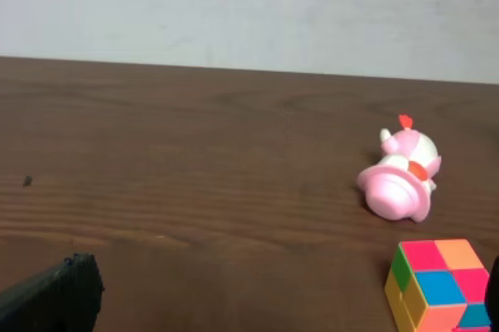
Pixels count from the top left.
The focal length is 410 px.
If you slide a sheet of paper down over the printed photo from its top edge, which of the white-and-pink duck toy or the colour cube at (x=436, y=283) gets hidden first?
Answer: the white-and-pink duck toy
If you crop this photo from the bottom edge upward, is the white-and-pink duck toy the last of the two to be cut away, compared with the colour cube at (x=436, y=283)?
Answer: yes
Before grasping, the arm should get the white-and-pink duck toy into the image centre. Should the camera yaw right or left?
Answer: right
